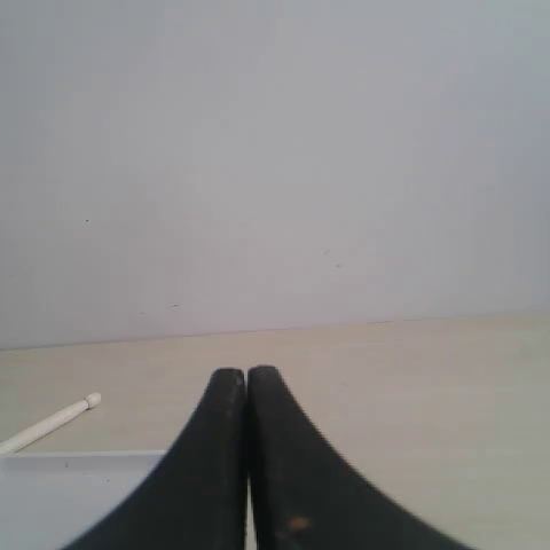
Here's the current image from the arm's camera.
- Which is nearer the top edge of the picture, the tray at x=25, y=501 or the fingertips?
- The fingertips are nearer the top of the picture than the tray at x=25, y=501.
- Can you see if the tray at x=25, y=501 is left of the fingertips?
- yes
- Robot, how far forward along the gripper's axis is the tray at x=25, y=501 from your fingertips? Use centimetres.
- Measured along the approach axis, the fingertips are short of the tray at x=25, y=501 by 25.4 cm.
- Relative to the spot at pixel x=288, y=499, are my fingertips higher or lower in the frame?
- In the frame, the fingertips appear higher than the spot at pixel x=288, y=499.
